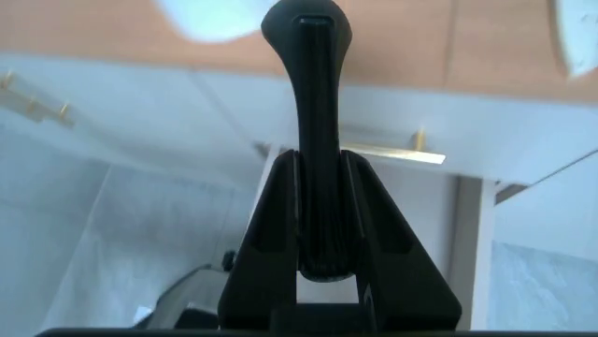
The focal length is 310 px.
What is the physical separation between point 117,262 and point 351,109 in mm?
1184

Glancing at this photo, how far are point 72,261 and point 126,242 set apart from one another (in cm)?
24.0

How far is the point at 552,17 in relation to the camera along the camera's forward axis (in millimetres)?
220

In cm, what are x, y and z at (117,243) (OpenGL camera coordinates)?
(-68.5, -28.5, -114.3)

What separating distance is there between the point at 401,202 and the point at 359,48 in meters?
0.419

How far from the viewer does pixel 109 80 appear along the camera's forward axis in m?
0.348

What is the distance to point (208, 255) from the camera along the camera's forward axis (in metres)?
1.056

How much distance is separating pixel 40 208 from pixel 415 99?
48.57 inches

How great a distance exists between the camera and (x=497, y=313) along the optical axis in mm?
831

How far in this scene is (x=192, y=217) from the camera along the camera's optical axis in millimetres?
1098

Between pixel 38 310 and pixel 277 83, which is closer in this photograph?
pixel 277 83

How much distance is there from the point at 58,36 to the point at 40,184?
87.6 cm

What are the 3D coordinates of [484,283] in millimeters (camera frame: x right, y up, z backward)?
(260, -160, -419)

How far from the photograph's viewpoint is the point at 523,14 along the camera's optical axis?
0.742 feet

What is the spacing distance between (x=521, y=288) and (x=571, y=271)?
131mm

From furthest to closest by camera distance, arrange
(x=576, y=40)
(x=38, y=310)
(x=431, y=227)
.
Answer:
(x=38, y=310) > (x=431, y=227) > (x=576, y=40)

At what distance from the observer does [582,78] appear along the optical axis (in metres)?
0.203

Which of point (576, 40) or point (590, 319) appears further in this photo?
point (590, 319)

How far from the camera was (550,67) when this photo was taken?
8.27 inches

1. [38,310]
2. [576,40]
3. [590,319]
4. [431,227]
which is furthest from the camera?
[38,310]

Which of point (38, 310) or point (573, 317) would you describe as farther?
point (38, 310)

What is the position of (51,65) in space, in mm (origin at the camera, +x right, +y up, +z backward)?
(-287, 120, -350)

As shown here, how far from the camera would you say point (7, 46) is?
36.1 cm
